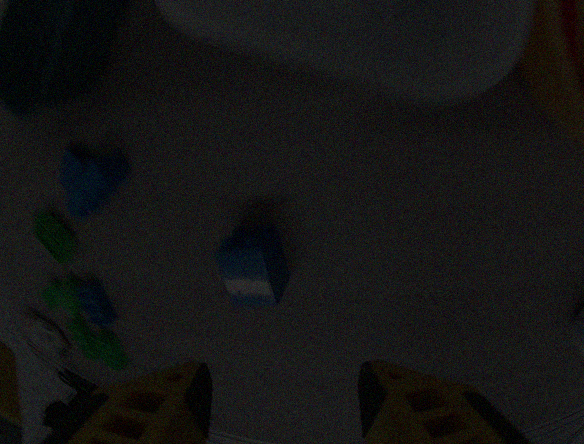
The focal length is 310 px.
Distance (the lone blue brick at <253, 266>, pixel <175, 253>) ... 8.7 centimeters
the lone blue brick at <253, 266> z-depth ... 17.0 centimeters
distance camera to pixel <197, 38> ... 16.0 centimeters
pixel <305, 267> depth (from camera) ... 20.0 centimeters
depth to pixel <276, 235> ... 19.2 centimeters
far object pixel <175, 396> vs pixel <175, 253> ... pixel <175, 253>
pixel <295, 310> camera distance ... 21.5 centimeters
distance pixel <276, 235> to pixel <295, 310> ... 6.0 centimeters
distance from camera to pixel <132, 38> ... 16.9 centimeters
